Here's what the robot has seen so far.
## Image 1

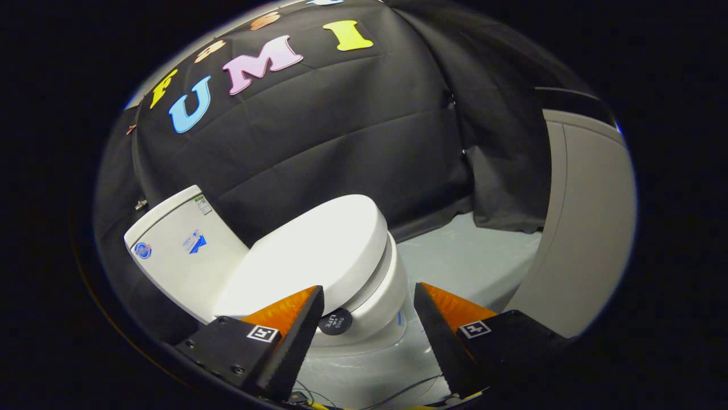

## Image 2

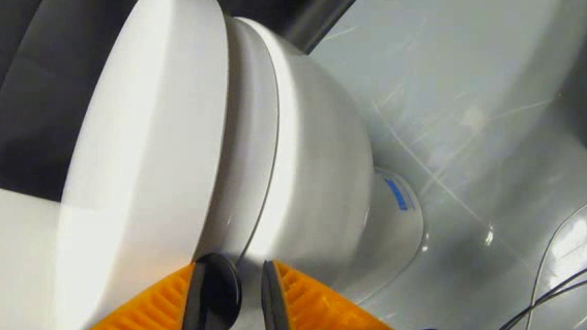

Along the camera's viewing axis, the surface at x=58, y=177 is 78.0 cm out.
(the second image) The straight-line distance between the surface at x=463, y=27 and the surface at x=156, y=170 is 71.1 cm.
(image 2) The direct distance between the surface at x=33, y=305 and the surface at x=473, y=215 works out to 66.7 cm.
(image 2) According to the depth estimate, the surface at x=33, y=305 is 31.8 cm from the camera.
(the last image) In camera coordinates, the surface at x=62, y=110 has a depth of 66.6 cm.
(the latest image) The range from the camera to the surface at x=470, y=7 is 59.3 cm.
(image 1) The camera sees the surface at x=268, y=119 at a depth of 62.1 cm.
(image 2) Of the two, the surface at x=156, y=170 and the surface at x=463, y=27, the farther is the surface at x=463, y=27.
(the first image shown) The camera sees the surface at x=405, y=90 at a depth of 66.8 cm.
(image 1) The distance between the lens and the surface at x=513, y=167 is 64.6 cm.
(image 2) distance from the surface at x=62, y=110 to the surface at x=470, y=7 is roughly 98.5 cm
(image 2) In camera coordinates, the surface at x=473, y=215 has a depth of 49.9 cm.
